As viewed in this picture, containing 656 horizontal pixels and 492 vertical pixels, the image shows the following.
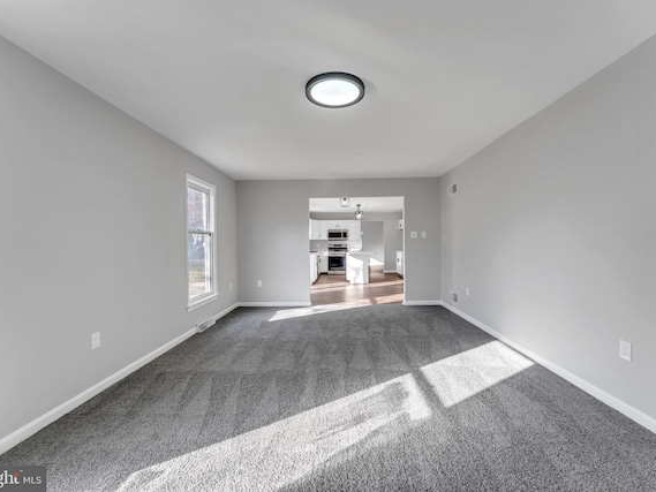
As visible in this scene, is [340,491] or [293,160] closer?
[340,491]

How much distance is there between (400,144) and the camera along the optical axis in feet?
11.7

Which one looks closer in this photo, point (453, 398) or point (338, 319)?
point (453, 398)

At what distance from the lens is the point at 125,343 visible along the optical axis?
8.79ft

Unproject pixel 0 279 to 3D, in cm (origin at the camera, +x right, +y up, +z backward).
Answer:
(-179, -18, -171)

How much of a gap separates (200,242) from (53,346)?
7.98 ft

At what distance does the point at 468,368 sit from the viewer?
2686mm

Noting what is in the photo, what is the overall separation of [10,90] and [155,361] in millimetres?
2343

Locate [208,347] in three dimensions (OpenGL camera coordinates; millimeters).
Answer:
(-1305, -1111, -3352)

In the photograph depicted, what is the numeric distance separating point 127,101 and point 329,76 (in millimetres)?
1711

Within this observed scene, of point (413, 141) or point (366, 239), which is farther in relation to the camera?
point (366, 239)

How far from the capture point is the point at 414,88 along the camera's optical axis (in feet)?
7.42

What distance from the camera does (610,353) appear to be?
6.65 feet

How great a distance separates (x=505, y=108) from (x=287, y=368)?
302 cm

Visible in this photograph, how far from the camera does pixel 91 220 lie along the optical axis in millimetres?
2343

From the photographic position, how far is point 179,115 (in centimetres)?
278

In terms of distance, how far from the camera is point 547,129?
8.54 ft

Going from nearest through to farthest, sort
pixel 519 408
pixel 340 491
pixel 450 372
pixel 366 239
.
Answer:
pixel 340 491 → pixel 519 408 → pixel 450 372 → pixel 366 239

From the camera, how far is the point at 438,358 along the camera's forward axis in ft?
9.56

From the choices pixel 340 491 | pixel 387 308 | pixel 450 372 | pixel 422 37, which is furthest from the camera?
pixel 387 308

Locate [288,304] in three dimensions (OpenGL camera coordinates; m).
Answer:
(-0.70, -1.06, -5.48)

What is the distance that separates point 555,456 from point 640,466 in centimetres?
38

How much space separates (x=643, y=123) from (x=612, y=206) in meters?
0.52
